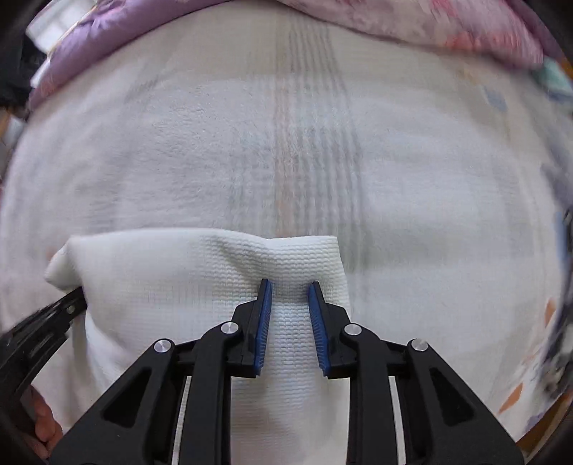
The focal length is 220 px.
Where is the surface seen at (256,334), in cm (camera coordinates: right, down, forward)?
(-1.1, 3.7, 7.6)

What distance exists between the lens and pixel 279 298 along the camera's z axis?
4.56 inches

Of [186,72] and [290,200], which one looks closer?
[290,200]

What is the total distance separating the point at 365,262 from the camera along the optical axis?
5.20 inches

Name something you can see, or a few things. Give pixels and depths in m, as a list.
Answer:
- pale fleecy blanket (429, 161): 0.141 m

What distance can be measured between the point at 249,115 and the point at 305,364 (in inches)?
7.14

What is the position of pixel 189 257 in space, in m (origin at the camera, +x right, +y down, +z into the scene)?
(-0.055, 0.013, 0.117)

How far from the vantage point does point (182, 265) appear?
0.381 ft

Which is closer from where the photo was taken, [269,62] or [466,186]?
[466,186]

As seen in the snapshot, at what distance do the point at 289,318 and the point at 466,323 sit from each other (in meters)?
0.137

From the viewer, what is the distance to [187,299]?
0.116m

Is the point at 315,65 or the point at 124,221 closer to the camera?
the point at 124,221

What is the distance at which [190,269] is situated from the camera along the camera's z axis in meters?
0.116

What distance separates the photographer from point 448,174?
13.9 cm

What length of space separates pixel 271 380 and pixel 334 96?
21.4 cm

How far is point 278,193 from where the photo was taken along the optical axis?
14.5 cm

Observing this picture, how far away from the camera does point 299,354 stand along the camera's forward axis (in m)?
0.111

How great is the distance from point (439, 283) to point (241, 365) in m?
0.136
